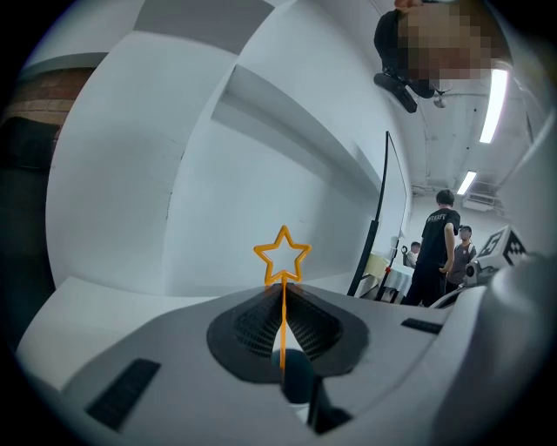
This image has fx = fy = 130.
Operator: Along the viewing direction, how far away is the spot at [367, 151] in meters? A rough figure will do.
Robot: 0.74
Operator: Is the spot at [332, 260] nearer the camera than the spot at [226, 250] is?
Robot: No
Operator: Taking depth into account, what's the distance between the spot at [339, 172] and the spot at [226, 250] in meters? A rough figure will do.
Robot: 0.84
